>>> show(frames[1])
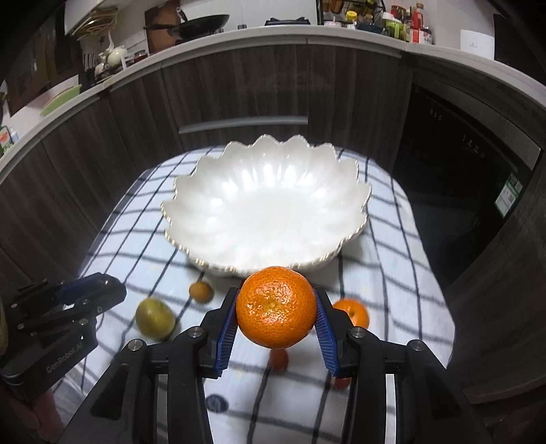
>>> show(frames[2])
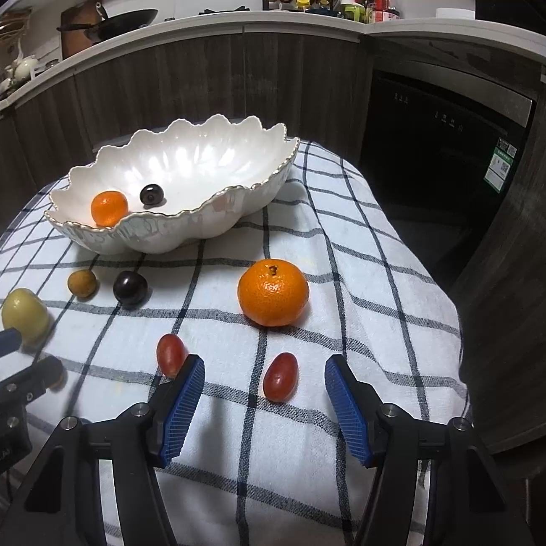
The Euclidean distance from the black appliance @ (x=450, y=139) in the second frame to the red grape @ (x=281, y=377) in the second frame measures 52.5 cm.
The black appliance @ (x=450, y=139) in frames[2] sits 33.6 cm from the camera.
